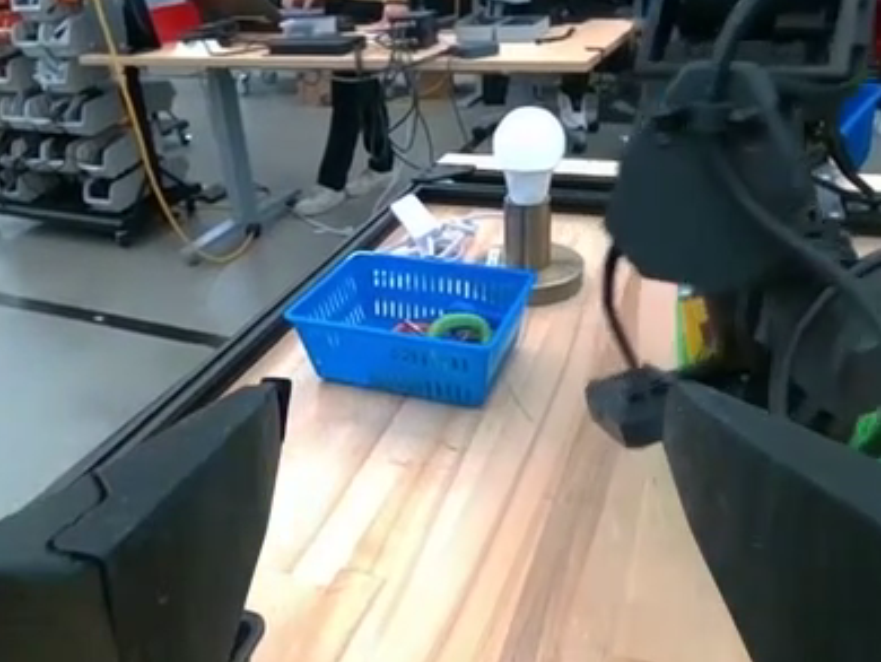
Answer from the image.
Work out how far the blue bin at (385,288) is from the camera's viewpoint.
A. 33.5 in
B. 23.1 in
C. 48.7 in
B
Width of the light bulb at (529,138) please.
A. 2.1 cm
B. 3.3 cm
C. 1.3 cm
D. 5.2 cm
D
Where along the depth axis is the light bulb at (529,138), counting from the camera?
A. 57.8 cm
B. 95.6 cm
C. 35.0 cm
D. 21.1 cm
A
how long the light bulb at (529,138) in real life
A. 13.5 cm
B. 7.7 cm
B
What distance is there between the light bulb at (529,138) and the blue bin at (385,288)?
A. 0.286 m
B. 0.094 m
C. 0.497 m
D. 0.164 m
D
